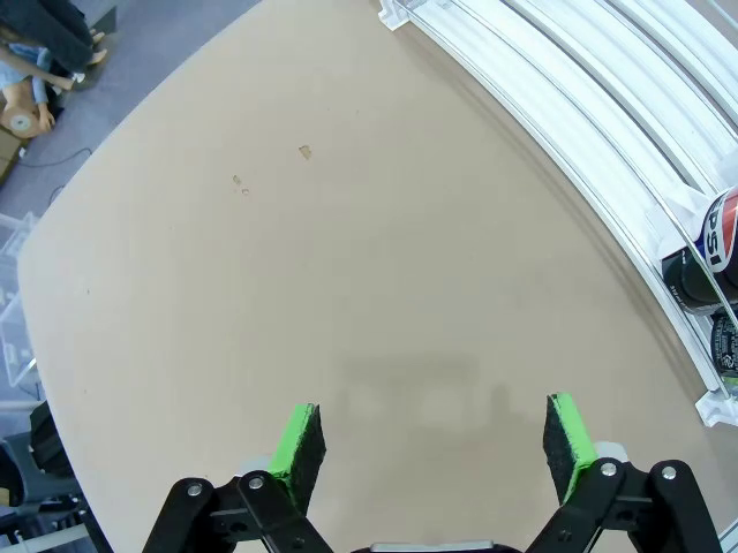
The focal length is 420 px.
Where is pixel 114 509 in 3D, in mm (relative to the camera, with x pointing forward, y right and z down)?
(296, -234, 212)

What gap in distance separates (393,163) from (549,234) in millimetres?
111

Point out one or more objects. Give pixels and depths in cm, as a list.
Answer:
- bench (346, 288): 26.6 cm
- rack (577, 115): 23.4 cm

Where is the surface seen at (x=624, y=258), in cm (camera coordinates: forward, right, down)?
(22.2, 15.7, -1.4)

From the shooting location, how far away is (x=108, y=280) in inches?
12.92

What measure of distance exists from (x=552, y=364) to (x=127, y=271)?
1.104 ft

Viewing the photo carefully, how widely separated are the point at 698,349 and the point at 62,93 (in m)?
2.88

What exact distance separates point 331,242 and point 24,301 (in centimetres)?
39.1

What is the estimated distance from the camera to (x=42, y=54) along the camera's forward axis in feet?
5.29

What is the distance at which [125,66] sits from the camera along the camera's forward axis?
1.70 metres

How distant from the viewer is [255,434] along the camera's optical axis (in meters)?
0.27

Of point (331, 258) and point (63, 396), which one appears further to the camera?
point (63, 396)

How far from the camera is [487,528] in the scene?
8.67 inches

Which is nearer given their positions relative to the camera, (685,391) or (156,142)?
(685,391)

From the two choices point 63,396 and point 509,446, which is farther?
point 63,396

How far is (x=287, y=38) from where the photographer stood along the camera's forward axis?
1.036 feet

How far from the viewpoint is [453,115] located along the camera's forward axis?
264 mm

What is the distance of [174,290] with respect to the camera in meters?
0.30
